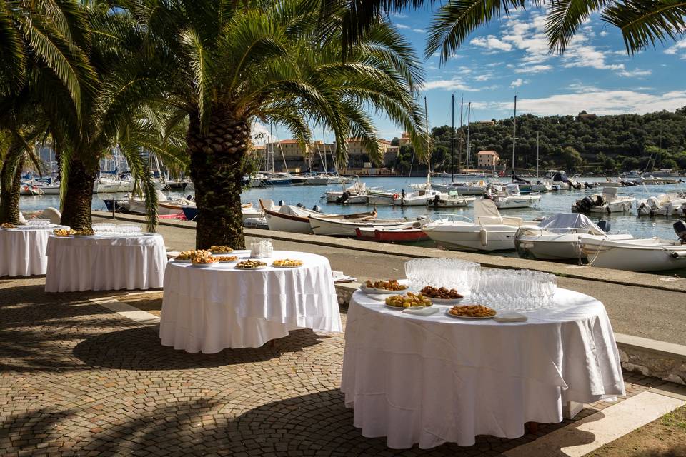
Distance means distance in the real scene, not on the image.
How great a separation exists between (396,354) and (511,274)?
106 centimetres

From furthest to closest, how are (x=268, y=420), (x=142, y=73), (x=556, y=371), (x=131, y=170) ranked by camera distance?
(x=131, y=170) → (x=142, y=73) → (x=268, y=420) → (x=556, y=371)

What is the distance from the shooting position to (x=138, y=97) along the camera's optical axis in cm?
893

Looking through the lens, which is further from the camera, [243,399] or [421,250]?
[421,250]

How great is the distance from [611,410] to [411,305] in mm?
2006

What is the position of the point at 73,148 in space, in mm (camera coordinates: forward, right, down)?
(10578, -4788, -1418)

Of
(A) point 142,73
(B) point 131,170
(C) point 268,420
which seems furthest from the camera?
(B) point 131,170

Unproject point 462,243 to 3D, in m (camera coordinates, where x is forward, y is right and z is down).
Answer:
(23.97, 4.83, 0.59)

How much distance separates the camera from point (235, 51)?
27.0 ft

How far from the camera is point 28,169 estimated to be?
24.5 metres

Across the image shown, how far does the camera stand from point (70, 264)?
10180 millimetres

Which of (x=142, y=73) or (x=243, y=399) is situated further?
(x=142, y=73)

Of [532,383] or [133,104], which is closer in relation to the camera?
[532,383]

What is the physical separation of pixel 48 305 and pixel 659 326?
29.1 feet

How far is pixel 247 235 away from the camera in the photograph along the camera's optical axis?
825 inches

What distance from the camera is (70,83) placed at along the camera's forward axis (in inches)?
310

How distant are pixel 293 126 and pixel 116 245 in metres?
4.22

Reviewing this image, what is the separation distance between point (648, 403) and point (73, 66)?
310 inches

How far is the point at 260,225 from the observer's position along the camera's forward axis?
110 feet

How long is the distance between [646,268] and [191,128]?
14.7 metres

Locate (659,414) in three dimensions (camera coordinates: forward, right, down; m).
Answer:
(4.78, 2.55, 1.50)

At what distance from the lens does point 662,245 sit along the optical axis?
18.0 metres

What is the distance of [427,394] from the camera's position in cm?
392
